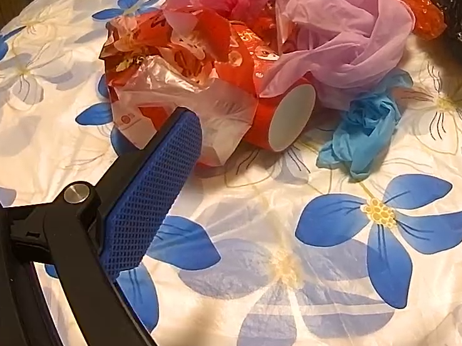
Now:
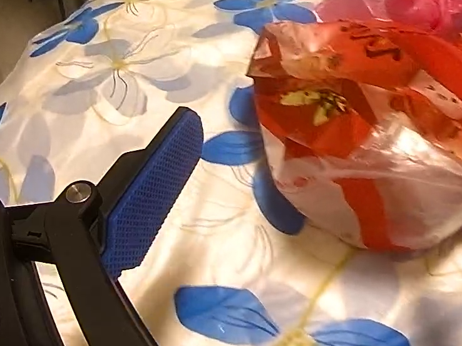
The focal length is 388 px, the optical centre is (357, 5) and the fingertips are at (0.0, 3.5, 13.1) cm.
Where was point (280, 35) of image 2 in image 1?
[117, 26]
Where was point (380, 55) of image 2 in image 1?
[157, 25]
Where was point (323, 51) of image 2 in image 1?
[135, 29]
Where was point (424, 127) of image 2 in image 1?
[188, 70]
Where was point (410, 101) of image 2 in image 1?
[182, 54]
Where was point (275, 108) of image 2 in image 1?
[113, 75]
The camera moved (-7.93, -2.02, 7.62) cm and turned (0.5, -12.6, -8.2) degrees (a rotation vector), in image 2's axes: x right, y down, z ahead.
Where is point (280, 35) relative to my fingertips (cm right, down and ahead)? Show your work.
Match in image 1: (117, 26)
Lens distortion: too large to triangulate
Estimated depth: about 20.3 cm
Right of the camera = (x - centre x) * depth / focal length = (280 - 357) * 20.3 / 388 = -4.0 cm
Down from the camera = (y - centre y) * depth / focal length = (35 - 5) * 20.3 / 388 = 1.6 cm
From the fingertips = (right, down, depth) - fingertips = (-4.0, 1.6, 20.3) - (0.0, 3.5, 13.1) = (-4.0, -1.9, 7.2) cm
Between the fingers? no
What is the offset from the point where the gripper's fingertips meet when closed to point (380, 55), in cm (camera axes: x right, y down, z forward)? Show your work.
Match in image 1: (157, 25)
Lens distortion: too large to triangulate
Estimated depth: about 15.8 cm
Right of the camera = (x - centre x) * depth / focal length = (380 - 357) * 15.8 / 388 = 0.9 cm
Down from the camera = (y - centre y) * depth / focal length = (55 - 5) * 15.8 / 388 = 2.0 cm
From the fingertips = (right, down, depth) - fingertips = (0.9, 2.0, 15.8) - (0.0, 3.5, 13.1) = (0.9, -1.5, 2.7) cm
Between the fingers? no
